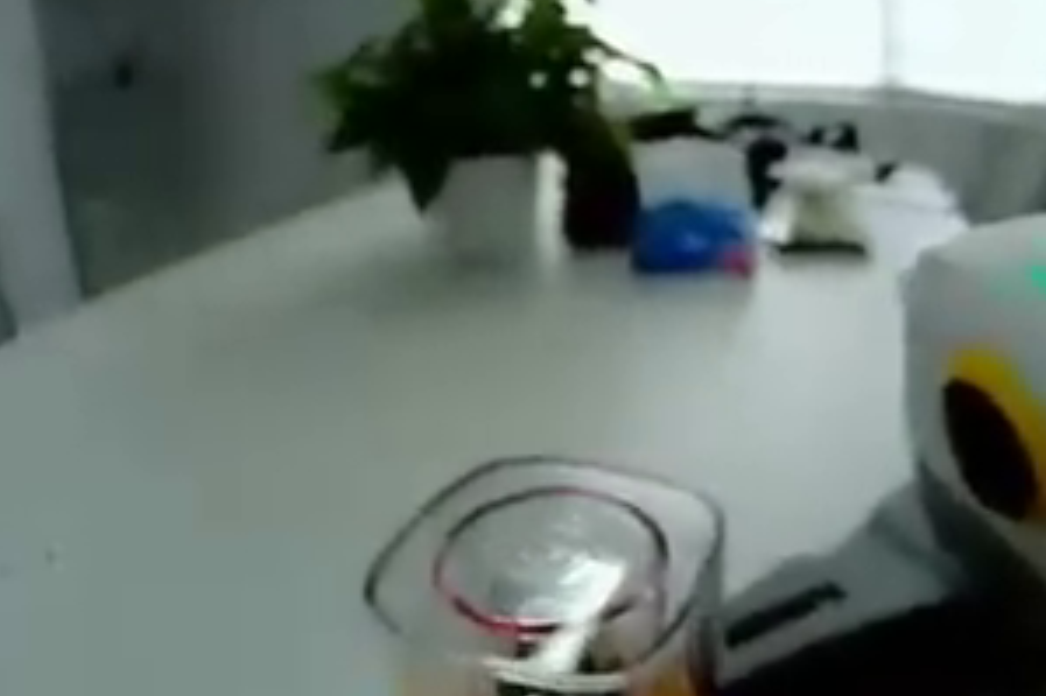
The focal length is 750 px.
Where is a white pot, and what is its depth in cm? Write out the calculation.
Pixel: (484, 215)
Edge pixels: (428, 213), (540, 213)
Span in the image = 540 - 428 = 112 px
Physical span: about 12.5 cm
Distance from the camera = focal length * physical span / span in the image = 750 * 12.5 / 112 = 83.7 cm
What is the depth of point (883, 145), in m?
1.787
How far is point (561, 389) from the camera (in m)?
0.522
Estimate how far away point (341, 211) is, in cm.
128.2
